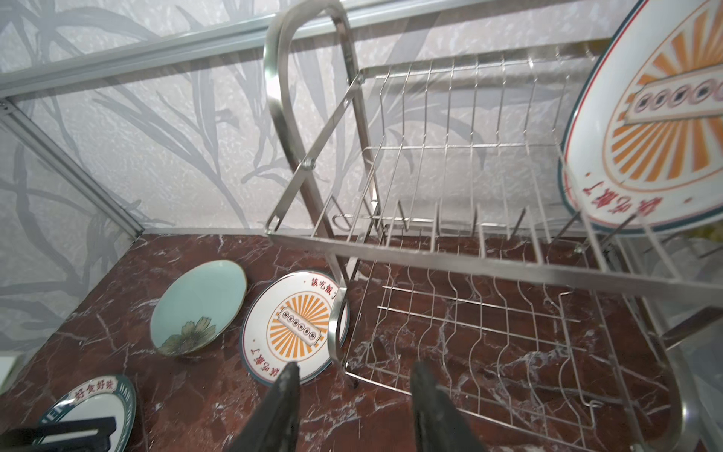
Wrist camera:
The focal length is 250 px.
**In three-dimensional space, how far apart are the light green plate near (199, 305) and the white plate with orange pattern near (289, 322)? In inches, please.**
8.3 in

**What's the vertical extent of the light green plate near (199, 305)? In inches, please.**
0.8 in

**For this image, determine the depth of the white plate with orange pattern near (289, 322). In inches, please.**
18.7 in

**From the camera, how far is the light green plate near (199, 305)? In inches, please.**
21.0 in

